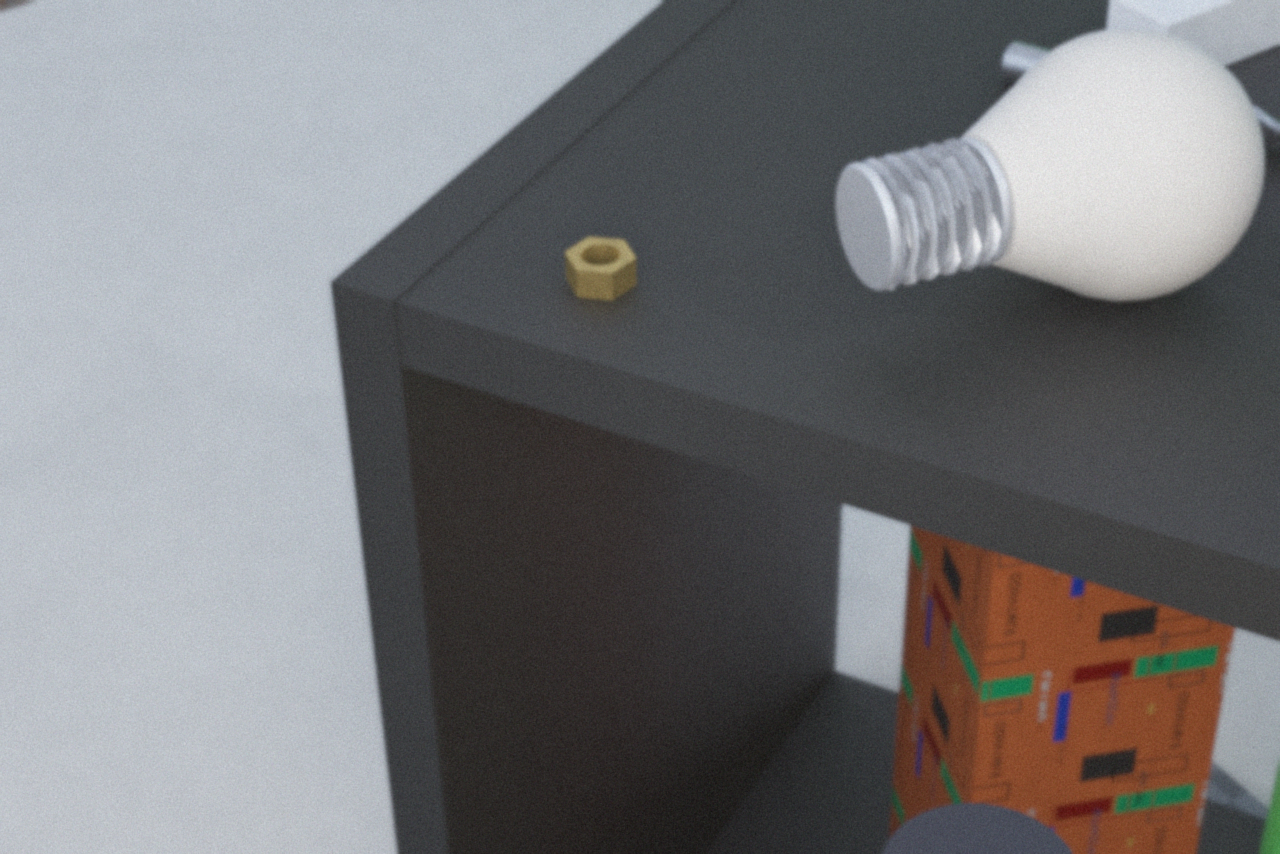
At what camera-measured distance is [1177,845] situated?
67.1 centimetres

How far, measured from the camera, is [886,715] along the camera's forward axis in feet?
2.62

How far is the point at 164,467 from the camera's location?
3.100 ft

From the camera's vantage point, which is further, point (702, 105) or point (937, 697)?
point (937, 697)

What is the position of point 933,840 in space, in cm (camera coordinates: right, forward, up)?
(4.4, 35.2, -6.3)

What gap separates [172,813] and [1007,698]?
0.31 meters

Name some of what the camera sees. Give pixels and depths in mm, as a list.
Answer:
- nut (600, 268): 473 mm

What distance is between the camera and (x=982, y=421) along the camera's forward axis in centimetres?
44.1

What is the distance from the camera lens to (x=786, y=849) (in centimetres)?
74.8

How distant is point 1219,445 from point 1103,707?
0.695 ft

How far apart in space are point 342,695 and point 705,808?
0.536 feet

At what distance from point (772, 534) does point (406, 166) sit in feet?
1.55

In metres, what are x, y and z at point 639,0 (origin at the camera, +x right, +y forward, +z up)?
(0.000, 1.276, 0.234)

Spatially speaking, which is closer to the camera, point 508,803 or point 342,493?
point 508,803

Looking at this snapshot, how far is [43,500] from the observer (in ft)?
3.05

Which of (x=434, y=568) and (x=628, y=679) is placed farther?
(x=628, y=679)

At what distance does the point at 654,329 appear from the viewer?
0.47 meters

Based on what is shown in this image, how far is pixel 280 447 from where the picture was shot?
0.95 meters
